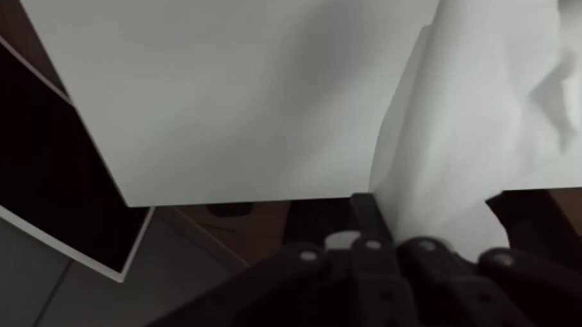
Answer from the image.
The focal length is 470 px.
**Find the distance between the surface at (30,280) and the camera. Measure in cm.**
The depth is 111.3cm.

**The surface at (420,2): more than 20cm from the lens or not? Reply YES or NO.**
YES.

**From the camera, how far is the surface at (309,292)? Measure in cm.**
11.8cm from the camera.

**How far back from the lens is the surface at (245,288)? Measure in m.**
The camera is 0.105m from the surface at (245,288).

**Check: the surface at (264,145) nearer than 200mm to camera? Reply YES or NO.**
NO.

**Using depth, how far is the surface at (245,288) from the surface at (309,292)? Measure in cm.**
Roughly 2.0cm.

